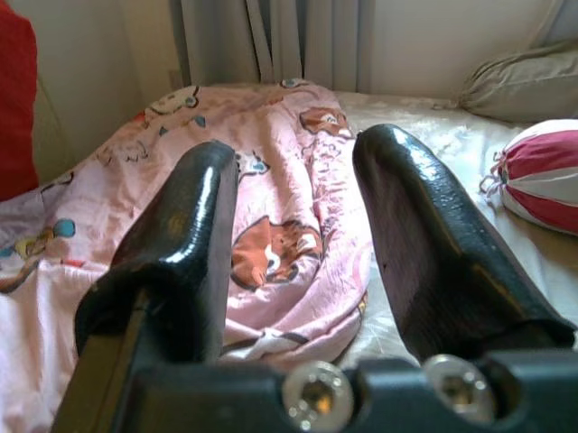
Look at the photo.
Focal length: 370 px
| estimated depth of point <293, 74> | 1.336 meters |
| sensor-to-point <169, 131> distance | 0.963 meters |
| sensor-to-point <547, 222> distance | 0.662 meters |
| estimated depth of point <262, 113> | 1.002 meters |
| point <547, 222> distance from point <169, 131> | 0.882 meters |
